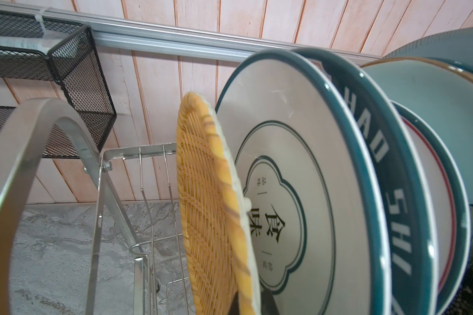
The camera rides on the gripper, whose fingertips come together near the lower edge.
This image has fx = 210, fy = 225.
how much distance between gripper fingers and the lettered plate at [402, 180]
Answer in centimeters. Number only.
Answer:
7.6
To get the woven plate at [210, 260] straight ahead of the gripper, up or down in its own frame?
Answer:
down
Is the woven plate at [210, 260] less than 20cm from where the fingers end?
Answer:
Yes.
